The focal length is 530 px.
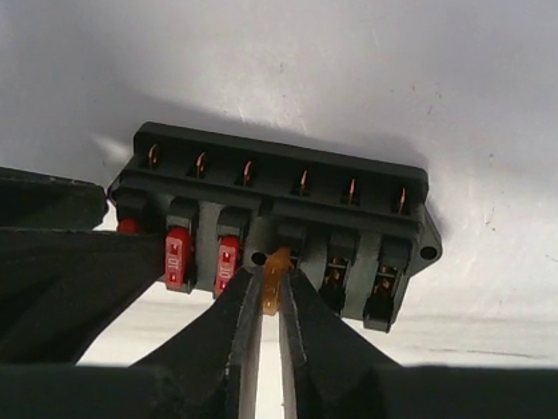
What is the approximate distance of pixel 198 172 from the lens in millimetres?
164

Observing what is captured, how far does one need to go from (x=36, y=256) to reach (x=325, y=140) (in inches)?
3.61

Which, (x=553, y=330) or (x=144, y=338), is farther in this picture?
(x=144, y=338)

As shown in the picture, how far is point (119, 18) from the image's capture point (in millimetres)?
160

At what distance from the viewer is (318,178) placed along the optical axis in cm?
16.3

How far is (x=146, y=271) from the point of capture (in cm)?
15.5

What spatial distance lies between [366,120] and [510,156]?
0.046 m

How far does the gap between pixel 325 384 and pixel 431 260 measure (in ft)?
0.348

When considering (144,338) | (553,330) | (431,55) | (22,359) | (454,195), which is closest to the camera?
(22,359)

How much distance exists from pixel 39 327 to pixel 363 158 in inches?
4.11

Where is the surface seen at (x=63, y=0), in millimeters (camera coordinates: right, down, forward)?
(-66, -64, 160)

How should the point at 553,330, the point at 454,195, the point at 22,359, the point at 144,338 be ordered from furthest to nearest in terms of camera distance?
the point at 144,338, the point at 553,330, the point at 454,195, the point at 22,359

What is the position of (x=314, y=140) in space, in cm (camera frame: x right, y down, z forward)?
(1.1, -2.2, 17.0)

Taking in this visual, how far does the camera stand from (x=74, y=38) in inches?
6.55

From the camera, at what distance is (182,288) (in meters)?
0.169

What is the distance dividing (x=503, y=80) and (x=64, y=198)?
0.139 m

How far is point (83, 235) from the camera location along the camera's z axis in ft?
0.449

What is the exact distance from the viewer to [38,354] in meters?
0.133

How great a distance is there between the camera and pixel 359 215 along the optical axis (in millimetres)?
154

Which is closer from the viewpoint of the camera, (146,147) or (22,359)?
(22,359)

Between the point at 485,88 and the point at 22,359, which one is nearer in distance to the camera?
the point at 22,359

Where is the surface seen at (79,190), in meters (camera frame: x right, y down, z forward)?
(-0.065, -0.006, 0.171)
